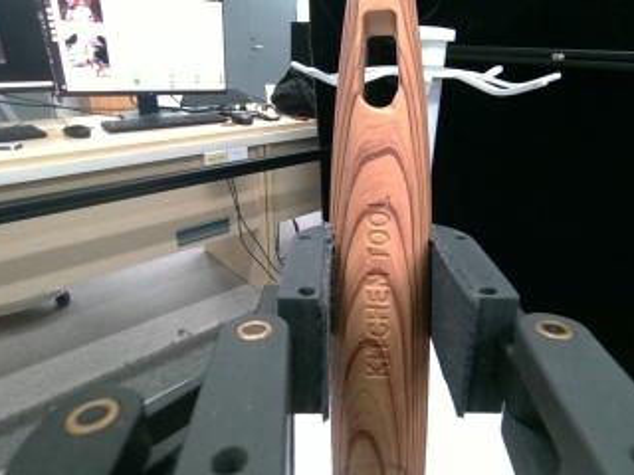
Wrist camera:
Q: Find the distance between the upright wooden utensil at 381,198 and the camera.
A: 0.3ft
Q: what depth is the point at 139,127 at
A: 5.1ft
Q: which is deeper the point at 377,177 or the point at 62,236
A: the point at 62,236
